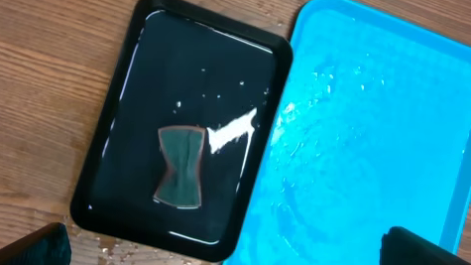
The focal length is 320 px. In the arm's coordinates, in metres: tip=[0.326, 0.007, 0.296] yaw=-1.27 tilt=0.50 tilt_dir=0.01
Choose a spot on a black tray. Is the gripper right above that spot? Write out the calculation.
Black tray: at (201, 71)
Going straight down, the gripper lands at: (187, 160)
Offset right in the picture ≈ 0.016 m
Offset up in the picture ≈ 0.107 m
Picture right, in the arm's axes = (cos(yaw), sin(yaw)) = (cos(-1.27), sin(-1.27)) = (0.296, -0.955)
Picture up, in the arm's axes = (-sin(yaw), cos(yaw)) = (0.955, 0.296)
Move = offset right × picture right + offset up × picture up = 0.016 × (0.296, -0.955) + 0.107 × (0.955, 0.296) = (0.107, 0.016) m
Target = tip + move = (0.326, 0.007) + (0.107, 0.016) = (0.433, 0.023) m
Distance to move = √(0.107² + 0.016²) = 0.108 m
Lined up (within 0.02 m)? 0.108 ≥ 0.02, so no
